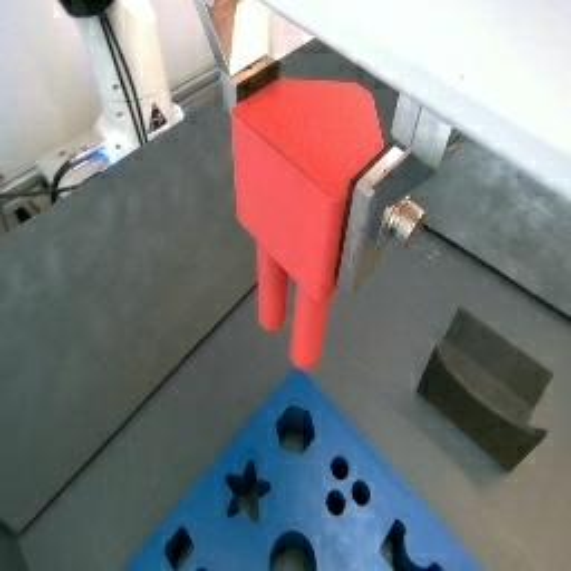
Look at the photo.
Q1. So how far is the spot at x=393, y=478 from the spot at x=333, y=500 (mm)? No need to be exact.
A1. 63mm

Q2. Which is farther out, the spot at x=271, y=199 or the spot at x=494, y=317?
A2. the spot at x=494, y=317

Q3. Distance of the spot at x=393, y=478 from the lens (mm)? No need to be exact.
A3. 349mm

